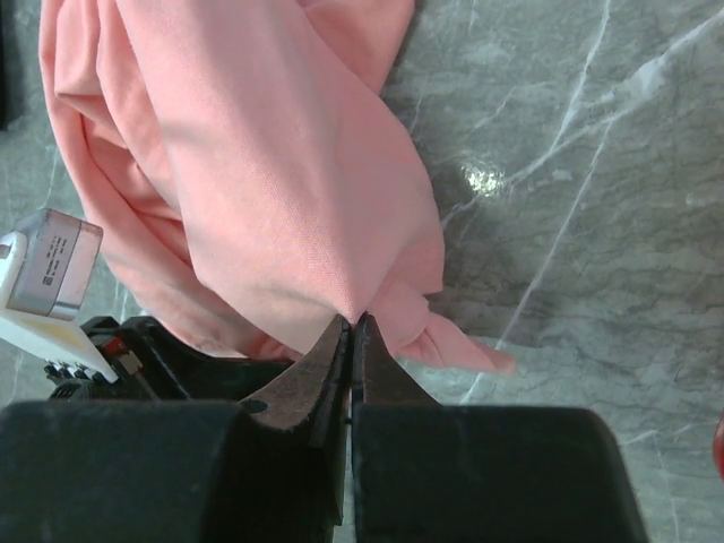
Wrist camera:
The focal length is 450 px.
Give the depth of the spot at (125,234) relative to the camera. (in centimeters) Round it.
27 cm

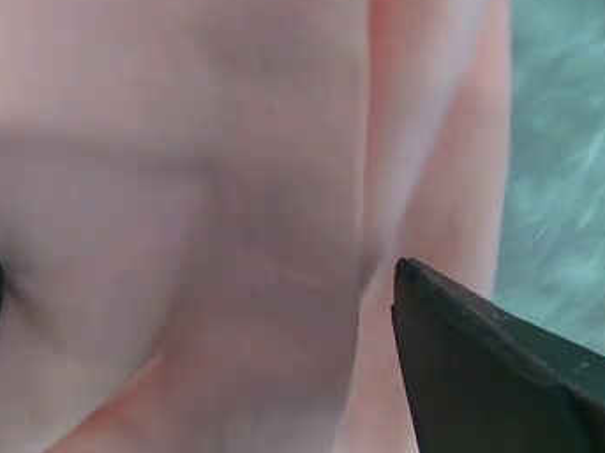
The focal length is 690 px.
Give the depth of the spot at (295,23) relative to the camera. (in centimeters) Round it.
15 cm

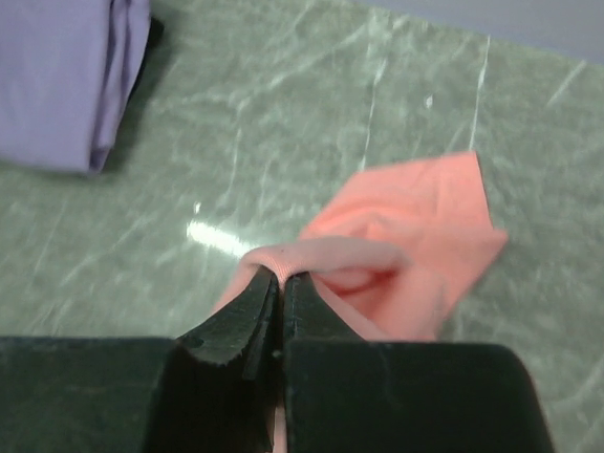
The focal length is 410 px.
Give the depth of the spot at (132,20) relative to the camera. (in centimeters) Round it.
41 cm

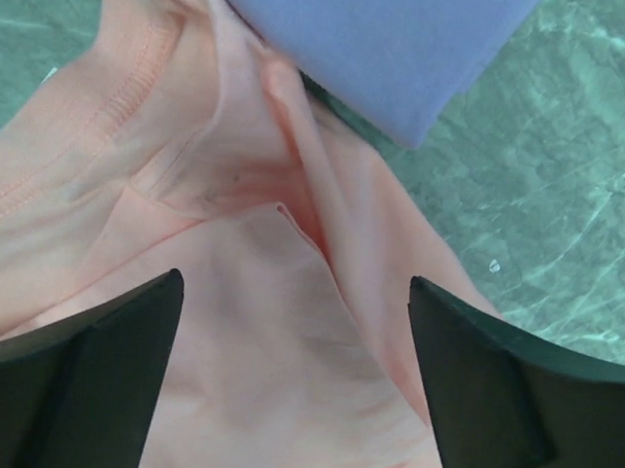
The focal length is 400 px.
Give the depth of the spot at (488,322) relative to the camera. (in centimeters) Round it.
10 cm

